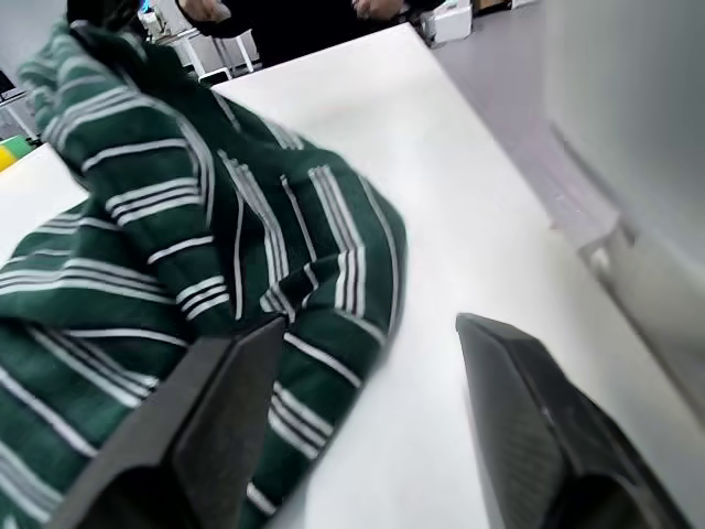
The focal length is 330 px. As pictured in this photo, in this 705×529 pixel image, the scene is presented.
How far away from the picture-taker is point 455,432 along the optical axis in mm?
103

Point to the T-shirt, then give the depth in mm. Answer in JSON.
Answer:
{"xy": [165, 255], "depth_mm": 126}

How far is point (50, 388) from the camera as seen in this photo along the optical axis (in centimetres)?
11.1

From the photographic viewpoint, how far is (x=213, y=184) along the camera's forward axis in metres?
0.152

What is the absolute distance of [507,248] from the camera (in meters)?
0.154

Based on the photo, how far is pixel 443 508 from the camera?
9.2cm

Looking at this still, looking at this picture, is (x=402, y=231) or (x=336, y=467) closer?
(x=336, y=467)

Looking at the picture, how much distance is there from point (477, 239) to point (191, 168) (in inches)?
5.23

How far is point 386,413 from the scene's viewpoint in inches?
4.48

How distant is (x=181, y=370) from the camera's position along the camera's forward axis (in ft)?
0.214

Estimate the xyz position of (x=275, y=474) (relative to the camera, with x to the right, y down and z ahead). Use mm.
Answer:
(-26, 56, 102)

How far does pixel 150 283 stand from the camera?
126 millimetres

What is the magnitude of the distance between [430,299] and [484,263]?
0.100 feet

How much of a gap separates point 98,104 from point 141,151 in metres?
0.025

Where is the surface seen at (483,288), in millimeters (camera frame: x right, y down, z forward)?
(51, 0, 140)

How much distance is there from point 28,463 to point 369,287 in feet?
0.414
